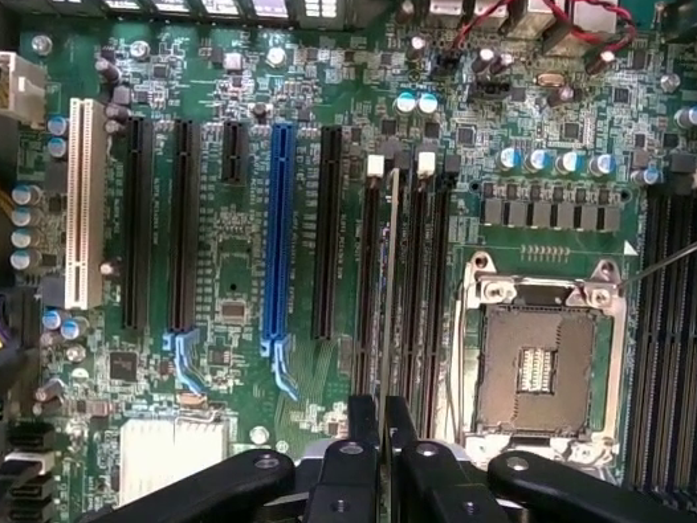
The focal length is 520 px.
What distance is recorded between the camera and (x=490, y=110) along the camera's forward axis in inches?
8.92

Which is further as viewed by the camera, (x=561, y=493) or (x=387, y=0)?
(x=387, y=0)

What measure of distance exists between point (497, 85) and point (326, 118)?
0.073 metres

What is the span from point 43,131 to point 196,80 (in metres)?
0.070

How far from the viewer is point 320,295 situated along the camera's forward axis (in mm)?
220

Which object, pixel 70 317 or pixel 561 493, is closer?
pixel 561 493

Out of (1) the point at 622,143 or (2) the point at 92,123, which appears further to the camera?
(1) the point at 622,143

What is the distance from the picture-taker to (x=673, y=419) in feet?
0.774

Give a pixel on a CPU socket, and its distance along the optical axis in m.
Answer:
(538, 363), 0.232 m

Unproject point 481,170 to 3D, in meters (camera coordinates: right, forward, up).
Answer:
(0.058, 0.228, 0.040)

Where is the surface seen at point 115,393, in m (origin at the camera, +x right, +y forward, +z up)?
(-0.103, 0.228, -0.059)

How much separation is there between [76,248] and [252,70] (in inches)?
4.11

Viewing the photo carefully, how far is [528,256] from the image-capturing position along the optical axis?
9.06 inches

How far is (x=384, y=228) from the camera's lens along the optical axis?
22.5 centimetres

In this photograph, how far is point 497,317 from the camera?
22.9 centimetres

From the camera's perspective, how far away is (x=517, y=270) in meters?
0.230

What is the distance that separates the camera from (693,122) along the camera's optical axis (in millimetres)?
221

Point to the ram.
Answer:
(391,286)

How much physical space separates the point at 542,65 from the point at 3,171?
236mm
